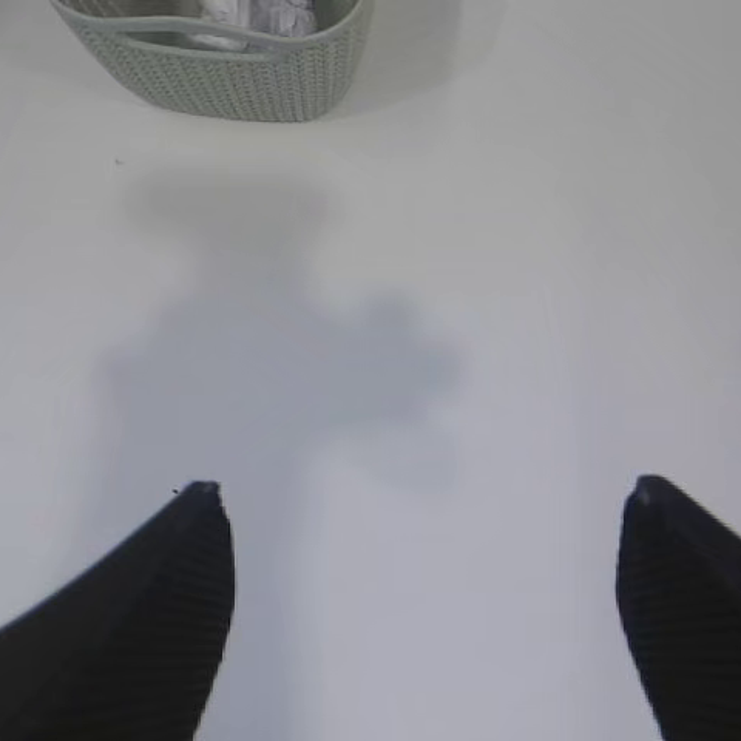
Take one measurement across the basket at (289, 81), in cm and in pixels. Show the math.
True size ≈ 12.7 cm
Edges: (99, 60), (357, 60)
Apparent size = 357 − 99 = 258 px
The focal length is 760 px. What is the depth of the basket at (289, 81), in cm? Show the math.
Depth = focal length × true size / apparent size = 760 × 12.7 / 258 = 37.4 cm
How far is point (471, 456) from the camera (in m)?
0.39
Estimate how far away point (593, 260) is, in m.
0.42
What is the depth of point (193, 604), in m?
0.10
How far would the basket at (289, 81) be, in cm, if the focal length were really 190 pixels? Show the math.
Depth = focal length × true size / apparent size = 190 × 12.7 / 258 = 9.4 cm
